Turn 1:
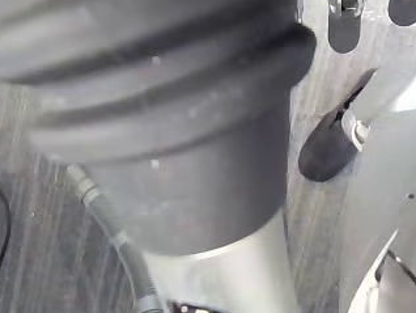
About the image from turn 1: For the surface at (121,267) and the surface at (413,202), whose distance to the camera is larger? the surface at (121,267)
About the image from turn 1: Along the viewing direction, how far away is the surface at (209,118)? That's 0.052 m.
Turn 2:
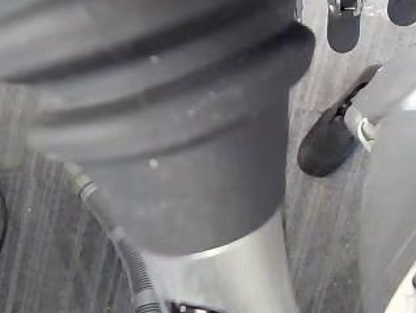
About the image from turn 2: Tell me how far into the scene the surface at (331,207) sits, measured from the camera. Somewhere near 0.618 m.
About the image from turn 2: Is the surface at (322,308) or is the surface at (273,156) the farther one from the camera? The surface at (322,308) is deeper.
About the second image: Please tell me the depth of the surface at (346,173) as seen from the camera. Approximately 0.604 m.
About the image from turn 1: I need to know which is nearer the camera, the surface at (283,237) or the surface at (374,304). The surface at (283,237) sits closer.
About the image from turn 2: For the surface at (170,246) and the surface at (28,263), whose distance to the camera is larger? It would be the surface at (28,263).
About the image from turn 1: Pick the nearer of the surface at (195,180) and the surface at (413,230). The nearer one is the surface at (195,180).
